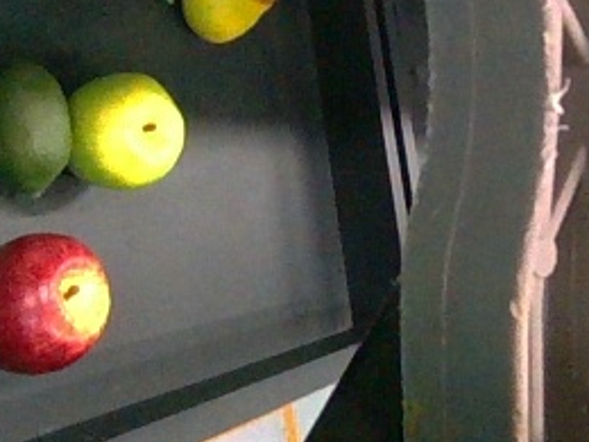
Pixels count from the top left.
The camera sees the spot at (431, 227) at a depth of 6.9 cm.
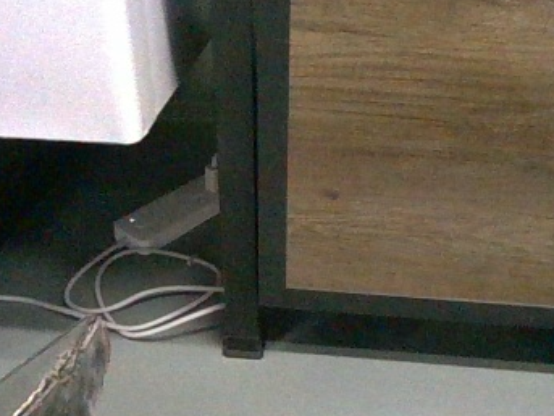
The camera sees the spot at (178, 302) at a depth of 85.6 cm.
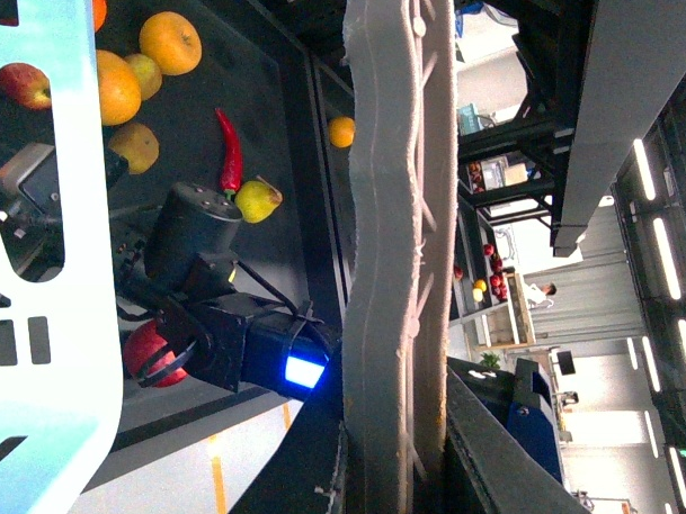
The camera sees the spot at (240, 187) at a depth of 77.9 cm.
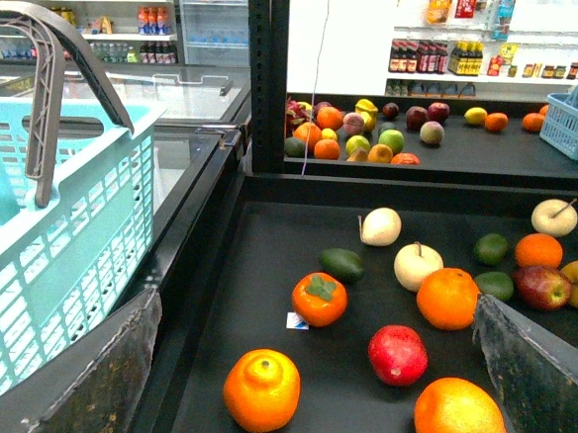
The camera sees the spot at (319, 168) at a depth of 103.3 cm.
